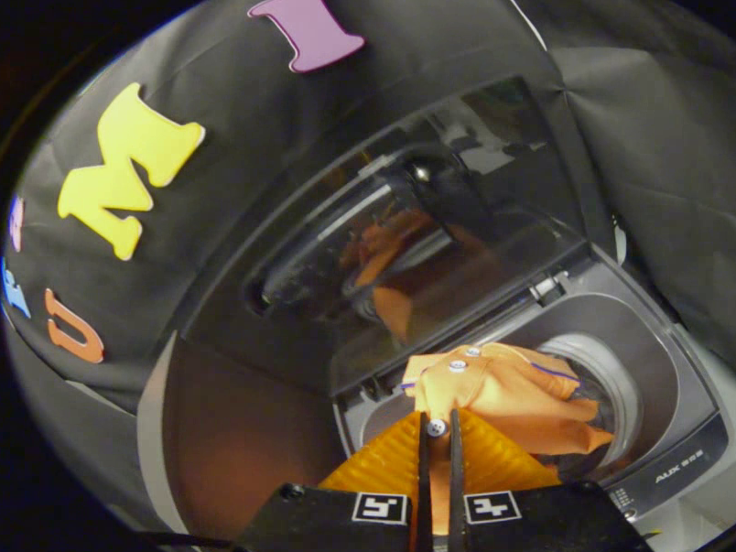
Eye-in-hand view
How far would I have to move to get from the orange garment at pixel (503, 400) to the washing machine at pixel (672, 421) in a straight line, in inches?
6.6 inches

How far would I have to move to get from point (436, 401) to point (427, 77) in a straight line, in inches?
22.7 inches

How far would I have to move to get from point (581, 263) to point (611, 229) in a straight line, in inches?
21.8 inches

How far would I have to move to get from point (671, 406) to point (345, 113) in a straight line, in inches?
25.2 inches

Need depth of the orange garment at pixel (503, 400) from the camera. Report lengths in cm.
12.6 centimeters

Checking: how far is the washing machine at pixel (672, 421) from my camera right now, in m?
0.100 meters

